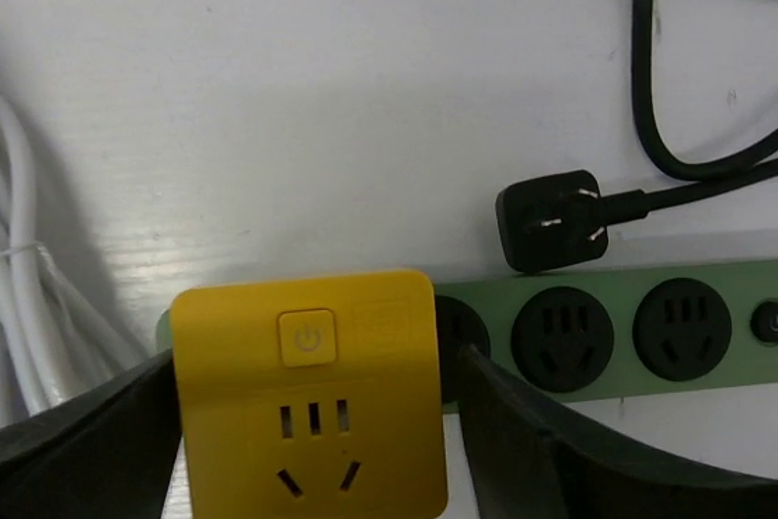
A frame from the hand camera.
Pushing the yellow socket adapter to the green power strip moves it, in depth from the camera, farther
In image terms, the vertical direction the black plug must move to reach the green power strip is down.
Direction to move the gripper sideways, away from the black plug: left.
